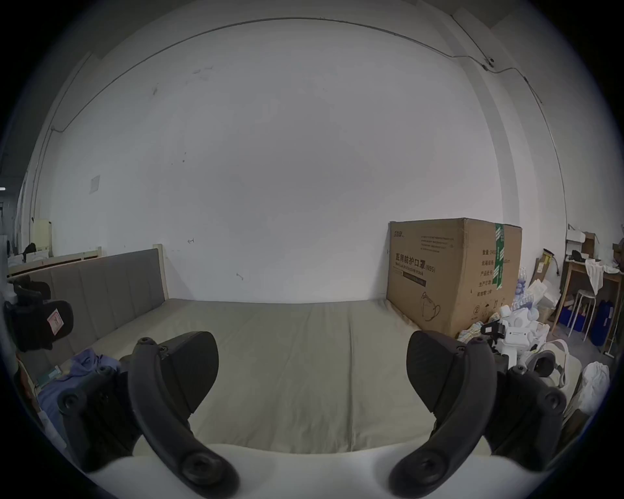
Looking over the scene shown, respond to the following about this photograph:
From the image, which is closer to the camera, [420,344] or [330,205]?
[420,344]

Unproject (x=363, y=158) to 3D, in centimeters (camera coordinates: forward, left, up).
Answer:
(100.6, -31.3, 55.9)

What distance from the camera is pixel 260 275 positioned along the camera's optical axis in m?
1.056

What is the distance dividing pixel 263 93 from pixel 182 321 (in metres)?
1.456

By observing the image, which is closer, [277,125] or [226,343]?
[226,343]

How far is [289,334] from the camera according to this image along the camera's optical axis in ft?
2.359

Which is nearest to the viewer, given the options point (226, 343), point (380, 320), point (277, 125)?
point (226, 343)

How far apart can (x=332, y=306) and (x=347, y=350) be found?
1.361 ft

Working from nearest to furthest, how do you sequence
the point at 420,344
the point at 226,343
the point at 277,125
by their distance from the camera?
the point at 420,344
the point at 226,343
the point at 277,125

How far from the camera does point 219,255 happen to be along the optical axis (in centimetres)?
102.8

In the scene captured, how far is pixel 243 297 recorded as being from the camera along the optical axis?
1.064 m

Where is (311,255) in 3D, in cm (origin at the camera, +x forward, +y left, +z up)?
(106.2, 0.4, -3.2)

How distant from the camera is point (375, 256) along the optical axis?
109.0cm

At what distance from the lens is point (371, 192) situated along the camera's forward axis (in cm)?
103.9

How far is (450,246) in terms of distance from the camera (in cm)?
56.2

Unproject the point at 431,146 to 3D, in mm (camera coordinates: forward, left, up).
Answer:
(1005, -858, 743)

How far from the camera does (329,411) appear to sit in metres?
0.335

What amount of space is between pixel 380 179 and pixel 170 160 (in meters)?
1.417

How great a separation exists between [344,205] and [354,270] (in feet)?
1.283

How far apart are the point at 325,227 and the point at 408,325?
2.238 feet

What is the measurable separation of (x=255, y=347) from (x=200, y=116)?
4.753 ft

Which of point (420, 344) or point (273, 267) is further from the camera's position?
point (273, 267)

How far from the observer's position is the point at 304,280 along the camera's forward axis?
1073 mm
